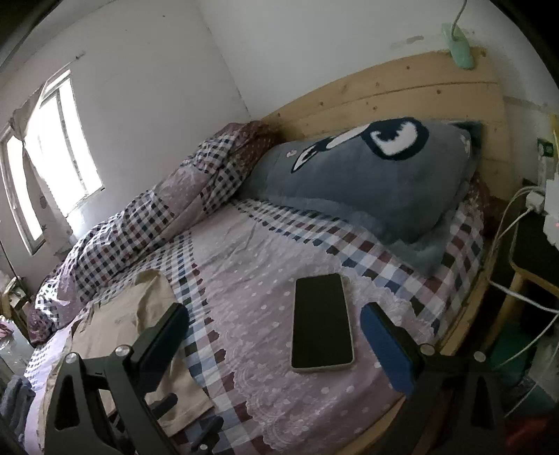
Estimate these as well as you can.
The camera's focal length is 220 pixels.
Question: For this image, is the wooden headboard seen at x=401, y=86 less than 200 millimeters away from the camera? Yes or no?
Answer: No

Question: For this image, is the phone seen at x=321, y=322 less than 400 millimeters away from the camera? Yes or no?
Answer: Yes

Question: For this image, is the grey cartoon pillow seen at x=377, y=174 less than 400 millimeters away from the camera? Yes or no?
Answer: Yes

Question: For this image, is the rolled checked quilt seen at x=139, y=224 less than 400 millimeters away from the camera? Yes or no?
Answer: No

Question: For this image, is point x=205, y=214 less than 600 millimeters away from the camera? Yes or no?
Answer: No

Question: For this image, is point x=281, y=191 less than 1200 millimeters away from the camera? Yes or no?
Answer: Yes

